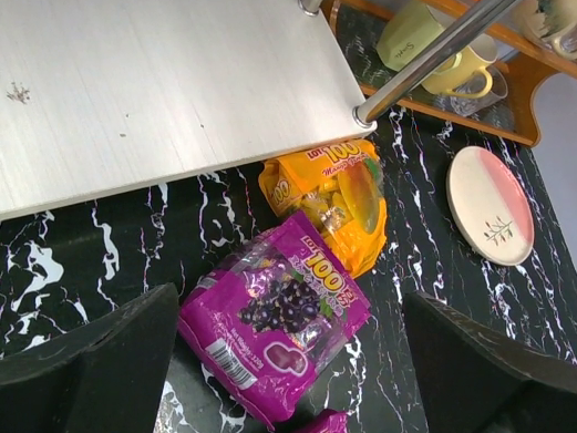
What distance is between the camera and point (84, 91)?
36.6 centimetres

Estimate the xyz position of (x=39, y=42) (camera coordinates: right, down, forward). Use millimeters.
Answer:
(-203, -141, 361)

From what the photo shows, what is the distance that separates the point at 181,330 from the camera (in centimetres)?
36.6

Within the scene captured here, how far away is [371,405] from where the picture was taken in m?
0.468

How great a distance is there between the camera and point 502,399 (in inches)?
3.02

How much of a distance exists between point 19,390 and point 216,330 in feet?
0.960

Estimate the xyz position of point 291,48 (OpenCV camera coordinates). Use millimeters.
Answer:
(4, -195, 511)

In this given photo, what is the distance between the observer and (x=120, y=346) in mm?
98

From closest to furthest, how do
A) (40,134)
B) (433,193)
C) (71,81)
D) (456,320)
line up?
(456,320) → (40,134) → (71,81) → (433,193)

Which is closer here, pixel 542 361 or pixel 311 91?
pixel 542 361

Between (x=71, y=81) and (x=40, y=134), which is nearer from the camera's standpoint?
(x=40, y=134)

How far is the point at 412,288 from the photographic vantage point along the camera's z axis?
562 mm

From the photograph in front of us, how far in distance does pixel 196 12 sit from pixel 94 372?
1.470 feet

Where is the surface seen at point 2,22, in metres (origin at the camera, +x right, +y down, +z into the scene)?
(-0.226, -0.153, 0.352)

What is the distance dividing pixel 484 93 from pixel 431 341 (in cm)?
63.1

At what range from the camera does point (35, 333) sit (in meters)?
0.340

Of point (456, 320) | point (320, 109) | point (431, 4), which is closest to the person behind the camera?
point (456, 320)

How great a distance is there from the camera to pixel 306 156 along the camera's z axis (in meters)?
0.463

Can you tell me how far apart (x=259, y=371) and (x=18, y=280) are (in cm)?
20.8

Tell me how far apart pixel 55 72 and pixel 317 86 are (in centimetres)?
27.1

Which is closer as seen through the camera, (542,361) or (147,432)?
(542,361)

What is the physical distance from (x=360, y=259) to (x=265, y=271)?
0.355 feet

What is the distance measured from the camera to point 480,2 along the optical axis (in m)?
0.383
